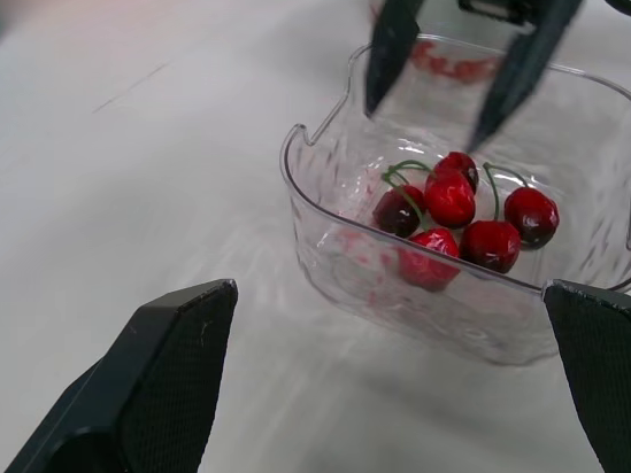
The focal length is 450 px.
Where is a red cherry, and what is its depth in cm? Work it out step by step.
Position in the image: (530, 211)
Edges: (517, 190), (548, 239)
Size in the image = sqrt((548 - 517)^2 + (239 - 190)^2) = 58 px
Actual size: about 3.2 cm
Distance from the camera = focal length * actual size / size in the image = 450 * 3.2 / 58 = 24.8 cm
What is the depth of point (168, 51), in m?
0.359
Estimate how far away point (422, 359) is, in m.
0.207
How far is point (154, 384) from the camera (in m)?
0.062
